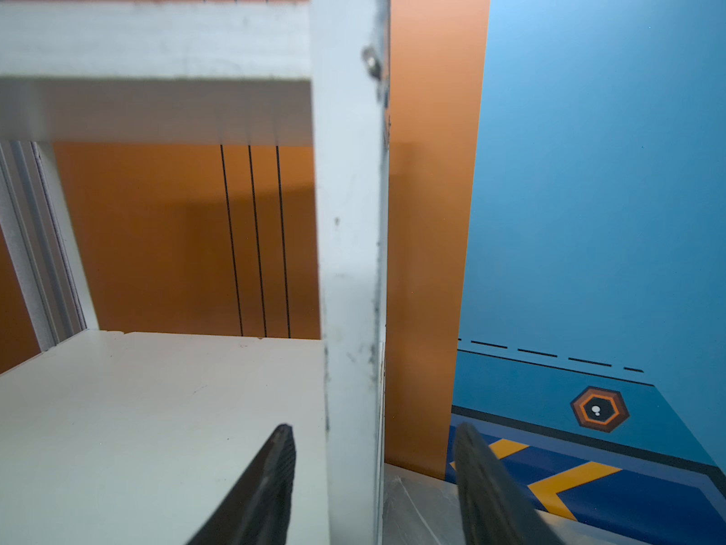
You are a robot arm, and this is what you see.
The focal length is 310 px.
Is it the case that the surface at (245, 390) lies farther from the camera than the surface at (544, 327)? (Y/N)
N
Could you check which is nearer to the camera, the surface at (19, 164) or the surface at (419, 255)?
the surface at (419, 255)
Check which of the surface at (627, 473) and the surface at (347, 358) is farther from the camera.
the surface at (627, 473)
What's the depth of the surface at (615, 291) in this frame (mm)?
252 mm
